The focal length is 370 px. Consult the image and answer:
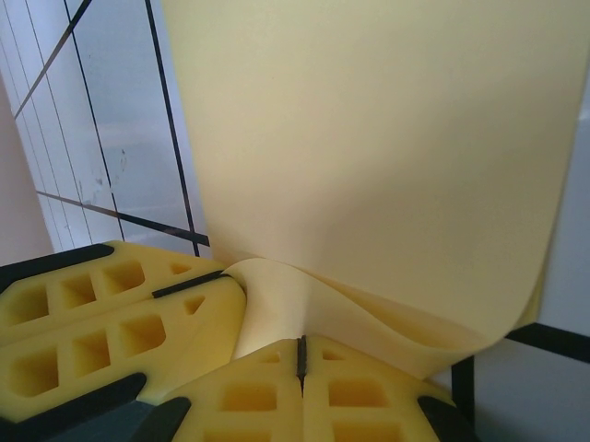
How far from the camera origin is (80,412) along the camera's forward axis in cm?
7.6

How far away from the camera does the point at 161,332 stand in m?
0.098

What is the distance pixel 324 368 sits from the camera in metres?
0.073

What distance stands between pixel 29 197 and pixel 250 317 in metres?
0.574

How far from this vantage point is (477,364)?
0.060 meters

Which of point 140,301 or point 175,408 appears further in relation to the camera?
point 140,301

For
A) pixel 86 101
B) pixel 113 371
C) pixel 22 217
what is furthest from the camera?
pixel 22 217

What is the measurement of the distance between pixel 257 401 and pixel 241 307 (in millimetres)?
38

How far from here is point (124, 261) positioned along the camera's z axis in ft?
0.351

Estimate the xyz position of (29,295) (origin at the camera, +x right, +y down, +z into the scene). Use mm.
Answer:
(-71, 19, 97)

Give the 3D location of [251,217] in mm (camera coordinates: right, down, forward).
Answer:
(-12, -2, 101)

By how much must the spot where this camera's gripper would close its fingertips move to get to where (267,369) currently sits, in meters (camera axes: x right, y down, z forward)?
(-0.007, -0.005, -0.020)

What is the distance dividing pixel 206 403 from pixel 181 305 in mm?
40

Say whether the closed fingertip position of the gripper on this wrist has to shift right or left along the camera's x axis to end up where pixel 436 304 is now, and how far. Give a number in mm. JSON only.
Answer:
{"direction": "right", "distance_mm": 22}

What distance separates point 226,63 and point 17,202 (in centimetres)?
58.4

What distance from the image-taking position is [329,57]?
0.220 feet

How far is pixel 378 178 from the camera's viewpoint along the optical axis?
66mm

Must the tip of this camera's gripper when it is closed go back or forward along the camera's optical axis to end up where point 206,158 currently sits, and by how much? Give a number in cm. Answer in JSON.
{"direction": "forward", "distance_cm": 1.9}

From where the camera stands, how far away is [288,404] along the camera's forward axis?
0.062m

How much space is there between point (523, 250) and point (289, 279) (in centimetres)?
5.5

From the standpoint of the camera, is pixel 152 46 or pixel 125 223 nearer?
pixel 152 46

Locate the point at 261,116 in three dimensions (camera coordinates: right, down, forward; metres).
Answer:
(-0.008, -0.026, 0.087)

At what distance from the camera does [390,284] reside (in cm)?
7.0

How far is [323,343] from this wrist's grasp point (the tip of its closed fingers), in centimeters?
1.2

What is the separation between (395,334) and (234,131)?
0.210ft

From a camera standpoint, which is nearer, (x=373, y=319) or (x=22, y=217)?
(x=373, y=319)

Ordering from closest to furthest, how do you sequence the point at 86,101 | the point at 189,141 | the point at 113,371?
the point at 113,371 < the point at 189,141 < the point at 86,101
